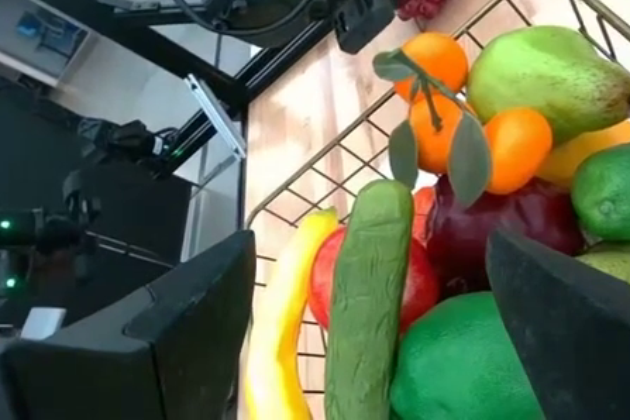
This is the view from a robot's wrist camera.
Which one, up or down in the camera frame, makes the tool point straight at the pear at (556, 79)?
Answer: Up
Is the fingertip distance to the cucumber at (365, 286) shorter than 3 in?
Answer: No
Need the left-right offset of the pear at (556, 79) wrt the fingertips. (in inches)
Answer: 4.0 in to the right
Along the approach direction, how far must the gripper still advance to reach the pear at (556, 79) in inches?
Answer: About 5.1 in
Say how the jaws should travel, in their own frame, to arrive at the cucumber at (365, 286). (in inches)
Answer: 0.3 in to the right / 2.7 in down / 3.2 in forward
